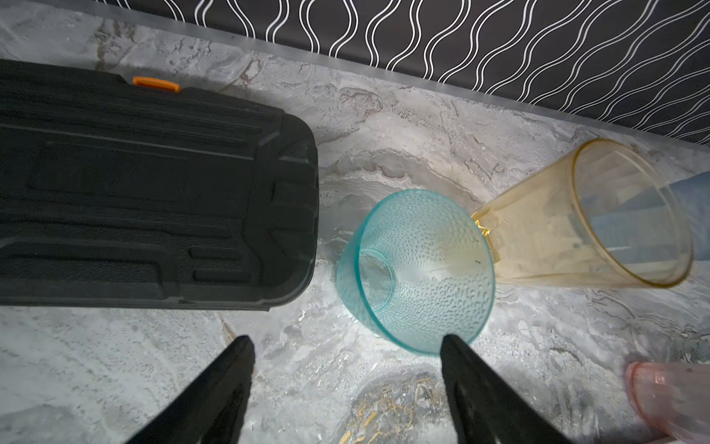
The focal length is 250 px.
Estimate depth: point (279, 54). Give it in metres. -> 0.298
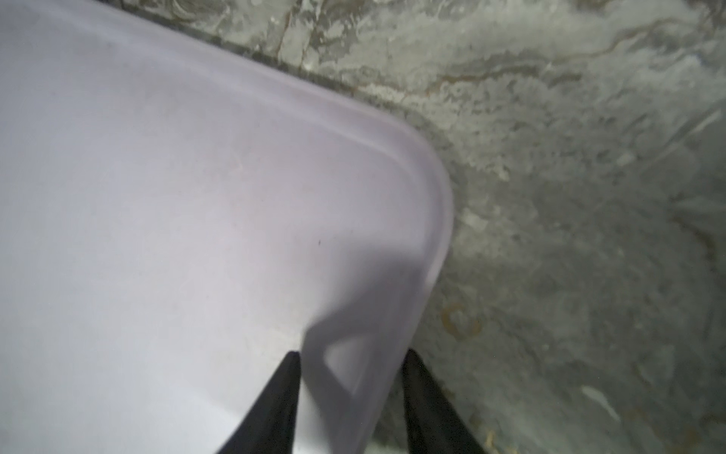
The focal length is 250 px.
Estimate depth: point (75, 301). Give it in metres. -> 0.110
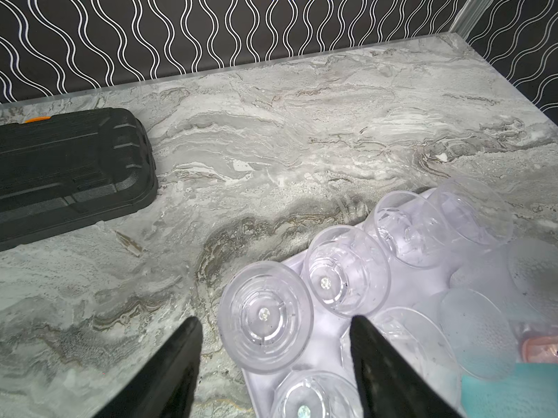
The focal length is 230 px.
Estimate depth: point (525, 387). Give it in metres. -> 0.213
